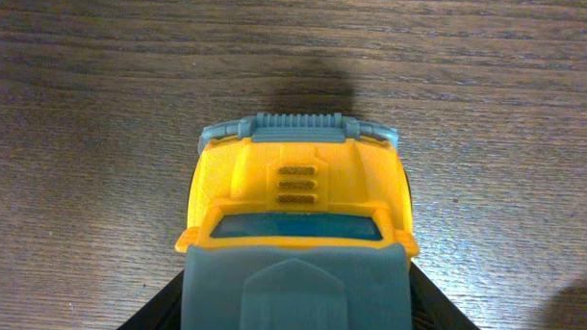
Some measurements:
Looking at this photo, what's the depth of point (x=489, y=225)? Around 11.9 cm.
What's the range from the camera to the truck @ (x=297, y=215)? Around 7.1 cm.
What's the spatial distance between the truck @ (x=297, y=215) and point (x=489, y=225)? Around 8.8 cm.
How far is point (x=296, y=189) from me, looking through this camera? Around 7.2 cm.
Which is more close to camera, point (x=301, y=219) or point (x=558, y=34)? Point (x=301, y=219).
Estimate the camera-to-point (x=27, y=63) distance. Around 11.0 cm.
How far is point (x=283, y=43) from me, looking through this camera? Around 10.8 cm.
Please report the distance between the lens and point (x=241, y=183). Around 7.3 cm.
